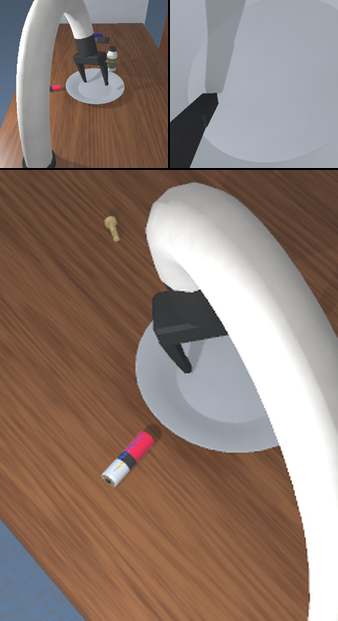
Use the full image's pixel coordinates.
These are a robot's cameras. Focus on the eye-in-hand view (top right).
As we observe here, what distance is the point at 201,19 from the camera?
140 millimetres

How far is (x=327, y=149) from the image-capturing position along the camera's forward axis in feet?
0.680

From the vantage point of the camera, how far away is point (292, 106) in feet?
0.598

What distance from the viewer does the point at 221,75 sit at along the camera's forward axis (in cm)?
16.1
